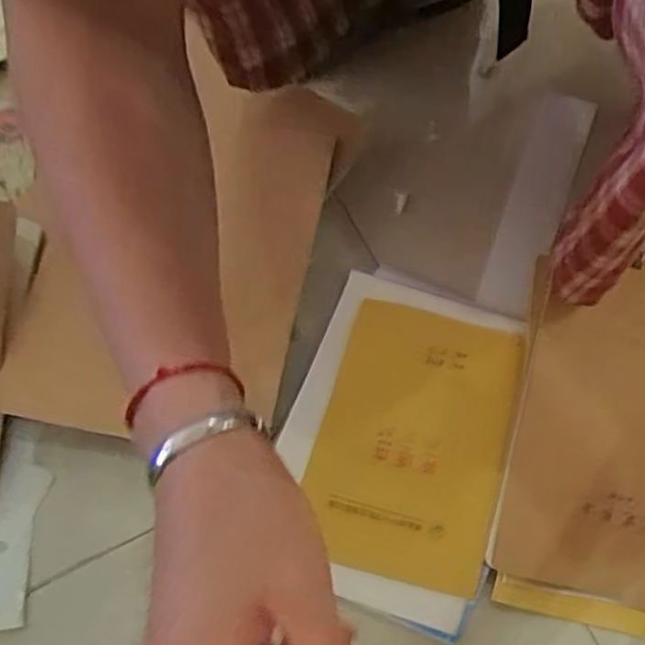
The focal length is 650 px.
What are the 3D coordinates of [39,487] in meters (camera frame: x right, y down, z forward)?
(-0.215, 0.136, 0.551)

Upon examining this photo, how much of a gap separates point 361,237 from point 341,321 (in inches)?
3.55

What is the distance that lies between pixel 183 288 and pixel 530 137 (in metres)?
0.429

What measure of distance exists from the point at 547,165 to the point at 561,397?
234mm

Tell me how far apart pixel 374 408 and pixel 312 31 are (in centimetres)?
30.2

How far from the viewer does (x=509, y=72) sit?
2.105 feet

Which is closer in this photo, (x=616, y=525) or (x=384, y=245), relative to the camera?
(x=616, y=525)

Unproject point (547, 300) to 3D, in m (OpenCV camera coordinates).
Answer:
(0.174, -0.016, 0.489)

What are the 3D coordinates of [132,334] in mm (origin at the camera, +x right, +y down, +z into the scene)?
(-68, 8, 272)

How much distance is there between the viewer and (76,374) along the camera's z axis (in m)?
0.591

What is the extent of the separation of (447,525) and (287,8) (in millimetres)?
404

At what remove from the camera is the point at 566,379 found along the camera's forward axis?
0.470 meters

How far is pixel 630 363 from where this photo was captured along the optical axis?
18.67 inches

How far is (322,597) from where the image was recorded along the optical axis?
21.8 cm

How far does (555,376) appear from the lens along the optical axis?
47.0cm

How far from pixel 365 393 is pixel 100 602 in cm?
26.8

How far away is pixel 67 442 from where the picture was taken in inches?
22.26

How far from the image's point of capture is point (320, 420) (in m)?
0.510

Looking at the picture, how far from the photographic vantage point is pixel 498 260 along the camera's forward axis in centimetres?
57.6
